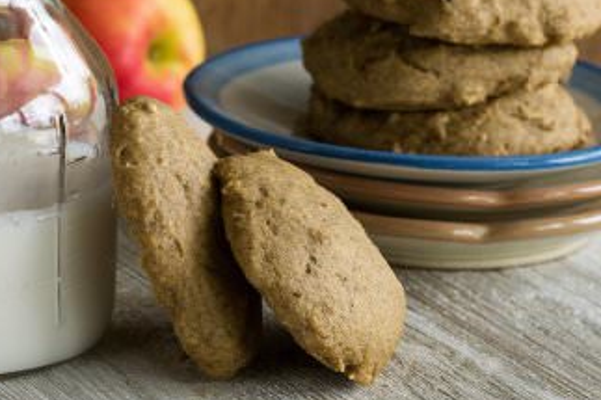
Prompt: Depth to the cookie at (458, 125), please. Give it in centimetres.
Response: About 84.6 cm

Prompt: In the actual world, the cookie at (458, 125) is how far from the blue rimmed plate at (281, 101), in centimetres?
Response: About 8.8 cm

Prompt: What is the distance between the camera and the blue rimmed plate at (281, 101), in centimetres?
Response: About 91.6 cm

